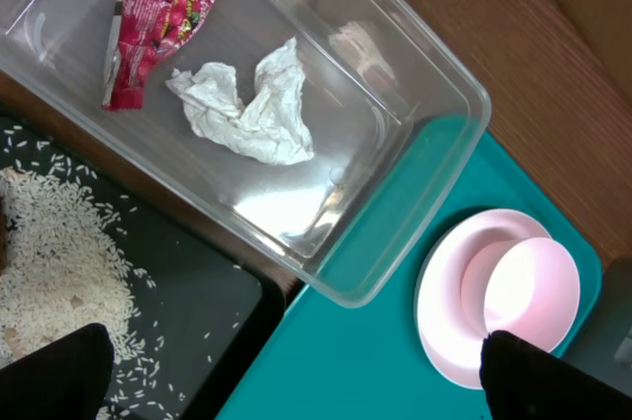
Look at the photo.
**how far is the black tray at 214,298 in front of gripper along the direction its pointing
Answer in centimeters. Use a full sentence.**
Along the gripper's pointing direction, the black tray at 214,298 lies ahead of the fingertips by 19 cm.

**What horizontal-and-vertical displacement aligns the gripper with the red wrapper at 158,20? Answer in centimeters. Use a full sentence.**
The alignment correction needed for the red wrapper at 158,20 in the gripper's own frame is 10 cm left and 7 cm up.

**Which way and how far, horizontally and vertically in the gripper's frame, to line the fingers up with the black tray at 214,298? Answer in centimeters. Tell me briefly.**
It's 7 cm left and 14 cm down.

